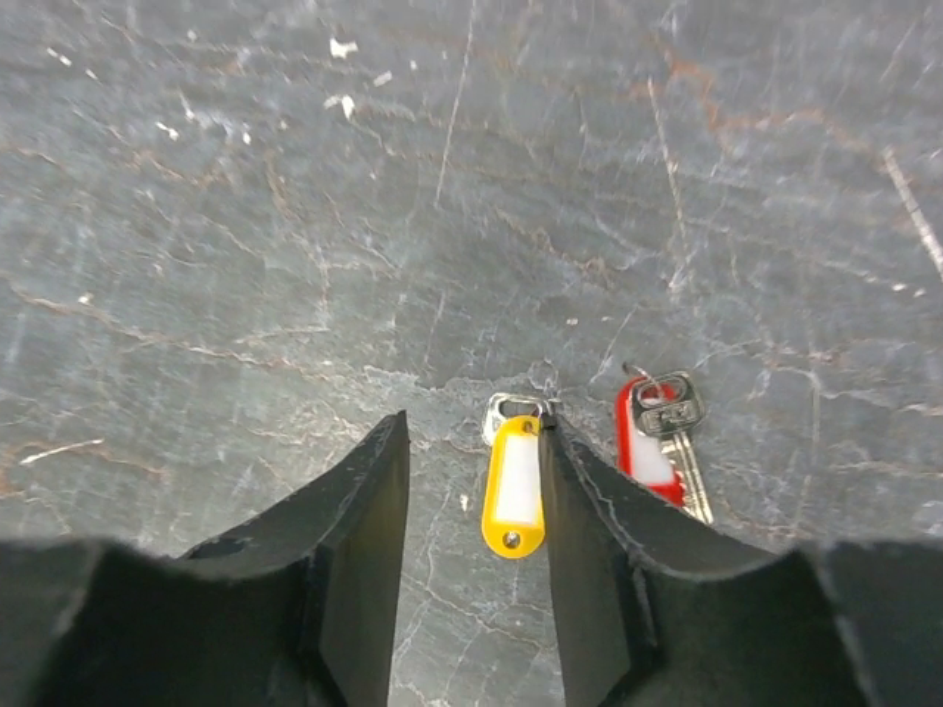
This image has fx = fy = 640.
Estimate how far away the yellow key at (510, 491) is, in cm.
21.8
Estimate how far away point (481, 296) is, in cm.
23.4
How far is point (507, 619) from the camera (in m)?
0.218
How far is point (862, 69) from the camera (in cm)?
23.3
